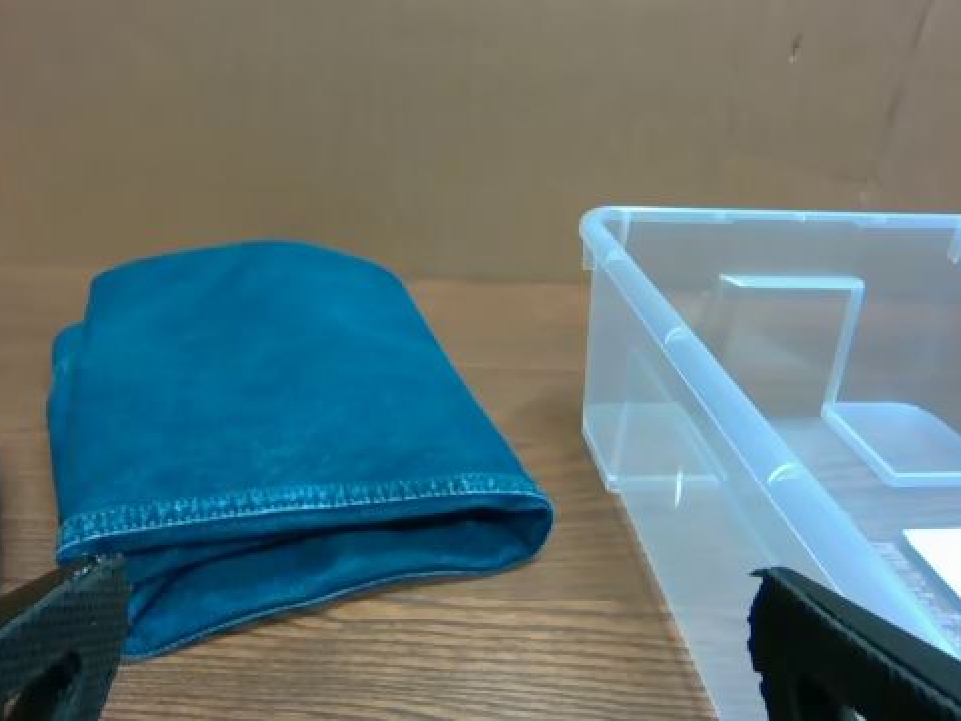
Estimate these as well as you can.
[INFO] the cloth at x=285, y=463 measured width: 8.1 in
